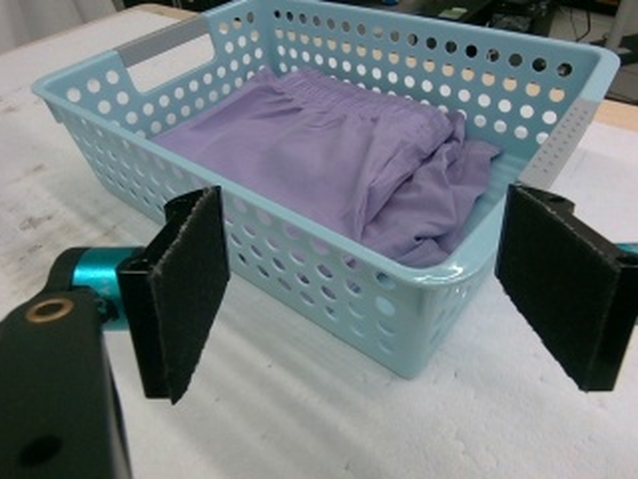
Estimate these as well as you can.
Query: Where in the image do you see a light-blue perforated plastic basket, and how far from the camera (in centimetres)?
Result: 425,350, 18.3 cm
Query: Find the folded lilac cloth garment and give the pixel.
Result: 345,166
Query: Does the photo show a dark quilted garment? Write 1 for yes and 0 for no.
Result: 0
